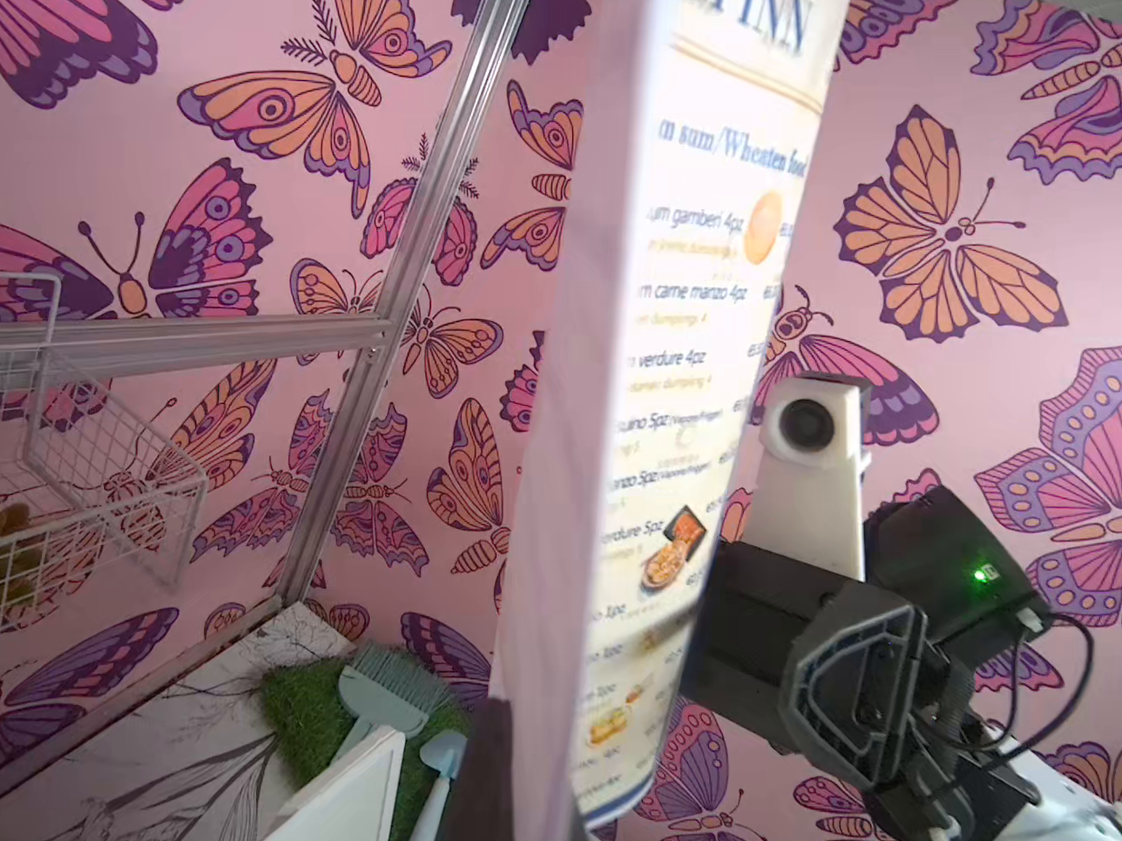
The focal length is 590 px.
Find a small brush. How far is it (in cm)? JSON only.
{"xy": [389, 689], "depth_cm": 73.7}
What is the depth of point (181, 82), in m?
0.41
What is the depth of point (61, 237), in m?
0.39
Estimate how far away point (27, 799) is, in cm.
50.8
